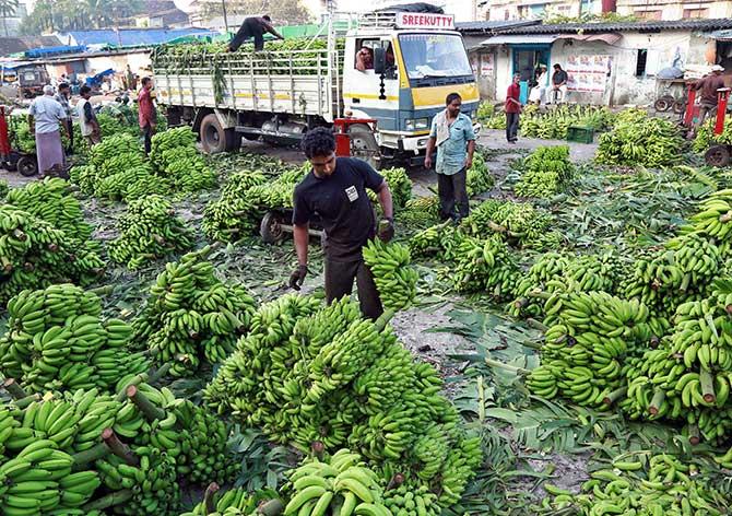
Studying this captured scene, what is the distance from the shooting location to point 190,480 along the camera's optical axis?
3.71m

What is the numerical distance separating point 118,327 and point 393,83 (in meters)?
7.99

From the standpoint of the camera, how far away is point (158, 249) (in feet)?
26.1

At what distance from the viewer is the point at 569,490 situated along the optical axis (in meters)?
3.86

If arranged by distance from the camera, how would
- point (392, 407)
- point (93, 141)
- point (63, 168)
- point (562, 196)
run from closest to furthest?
point (392, 407), point (562, 196), point (63, 168), point (93, 141)

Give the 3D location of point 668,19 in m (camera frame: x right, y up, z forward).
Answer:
(14.26, 11.27, 27.75)

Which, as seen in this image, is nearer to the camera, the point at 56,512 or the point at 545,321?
the point at 56,512

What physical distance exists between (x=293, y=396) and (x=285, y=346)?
0.36 meters

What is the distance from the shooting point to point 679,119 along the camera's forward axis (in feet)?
59.5

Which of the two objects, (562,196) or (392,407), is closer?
(392,407)

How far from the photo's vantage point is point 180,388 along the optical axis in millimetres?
4852

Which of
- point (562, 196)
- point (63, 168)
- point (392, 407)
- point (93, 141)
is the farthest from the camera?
point (93, 141)

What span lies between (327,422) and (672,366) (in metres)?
2.45

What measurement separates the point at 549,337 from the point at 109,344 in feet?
11.0

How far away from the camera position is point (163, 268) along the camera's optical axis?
7.77 meters

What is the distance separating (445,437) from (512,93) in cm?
1409

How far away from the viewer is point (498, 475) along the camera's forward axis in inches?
154

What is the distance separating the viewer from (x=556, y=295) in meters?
4.96

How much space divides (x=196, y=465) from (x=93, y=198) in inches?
366

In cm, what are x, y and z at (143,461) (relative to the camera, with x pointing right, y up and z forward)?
(-119, -109, 315)

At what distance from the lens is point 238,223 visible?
8.54 metres

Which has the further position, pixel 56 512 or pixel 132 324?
pixel 132 324

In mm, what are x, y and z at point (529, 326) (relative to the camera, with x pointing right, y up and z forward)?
(1633, -682, 5875)
